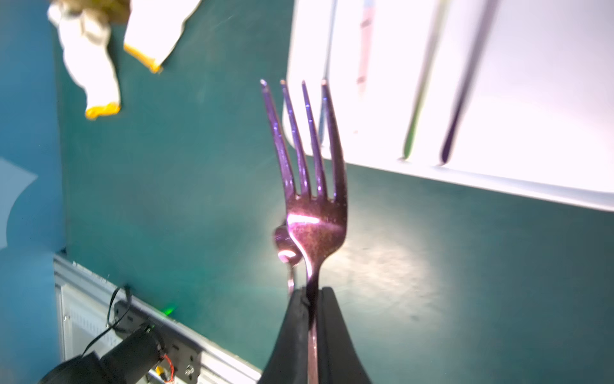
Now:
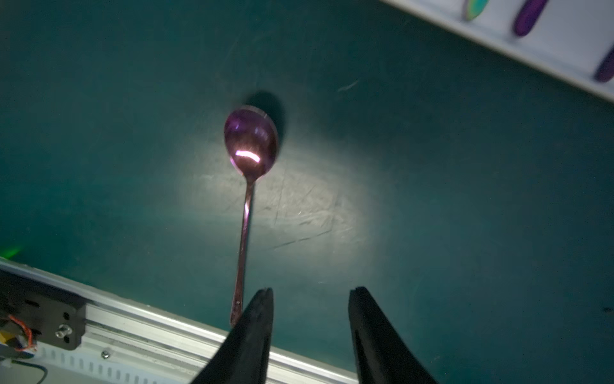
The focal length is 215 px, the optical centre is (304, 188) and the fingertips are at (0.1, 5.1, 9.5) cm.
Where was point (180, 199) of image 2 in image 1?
[254, 278]
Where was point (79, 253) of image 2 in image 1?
[200, 313]
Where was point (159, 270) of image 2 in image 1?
[241, 328]
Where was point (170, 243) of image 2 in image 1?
[248, 308]
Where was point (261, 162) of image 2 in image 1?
[296, 256]
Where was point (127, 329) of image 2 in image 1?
[222, 374]
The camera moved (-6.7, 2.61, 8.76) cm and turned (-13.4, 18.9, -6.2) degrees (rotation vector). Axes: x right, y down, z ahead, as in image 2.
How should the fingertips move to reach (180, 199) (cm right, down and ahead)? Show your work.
In image 1: (254, 278)
Lens distortion: small, but non-square pixels can throw off triangulation
Depth by eye ≈ 18.3 cm
Right of the camera = (x - centre x) × depth / focal length = (180 - 304) × 18.3 / 215 = -10.6 cm
Down from the camera = (y - centre y) × depth / focal length = (199 - 188) × 18.3 / 215 = 0.9 cm
Offset = (right, down, depth) - fingertips = (-10.6, 0.9, 18.3) - (0.1, 5.1, 9.5) = (-10.7, -4.2, 8.8) cm
Is that point where the fingertips would close? no
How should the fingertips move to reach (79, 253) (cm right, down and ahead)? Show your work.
In image 1: (200, 313)
Lens distortion: small
Without the rotation = (200, 313) rotated by (13.4, -18.9, 6.2) degrees = (97, 258)
Parallax in x = 97 - 79 = 18 px
Pixels from centre = 97 - 304 = -207 px
Depth = (focal length × move right - pixels from centre × move ahead) / parallax = (215 × (-6.7) - (-207) × 8.76) / 18 = (-1440.5 - (-1813.32)) / 18 = 372.82 / 18 = 20.7 cm
Right of the camera ≈ -21.7 cm
Down from the camera ≈ 5.9 cm
Offset = (right, down, depth) - fingertips = (-21.7, 5.9, 20.7) - (0.1, 5.1, 9.5) = (-21.8, 0.8, 11.2) cm
Is that point where the fingertips would close? no
